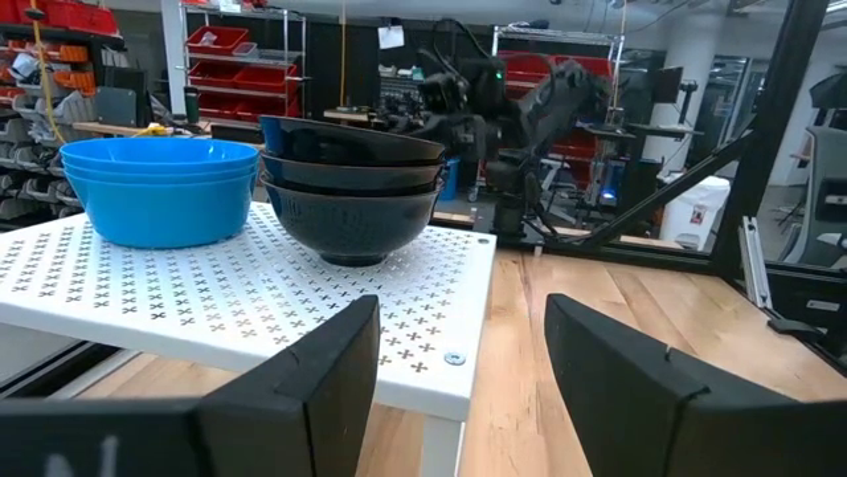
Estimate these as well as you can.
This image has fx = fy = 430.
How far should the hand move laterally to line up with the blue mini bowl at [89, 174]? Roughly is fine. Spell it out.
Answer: left eight inches
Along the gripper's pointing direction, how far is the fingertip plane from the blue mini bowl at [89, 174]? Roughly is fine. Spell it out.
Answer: six inches
